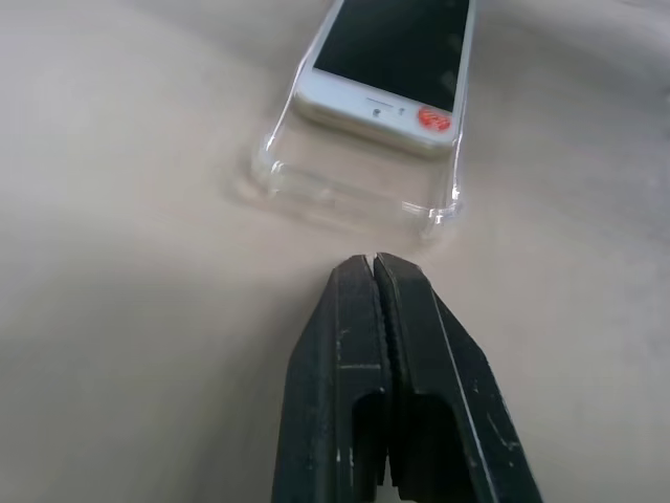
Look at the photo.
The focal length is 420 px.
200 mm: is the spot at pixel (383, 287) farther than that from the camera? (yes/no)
no
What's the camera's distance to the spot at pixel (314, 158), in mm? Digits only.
121
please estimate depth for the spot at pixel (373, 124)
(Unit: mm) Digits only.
122
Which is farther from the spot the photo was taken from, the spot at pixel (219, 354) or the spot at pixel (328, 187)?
spot at pixel (328, 187)
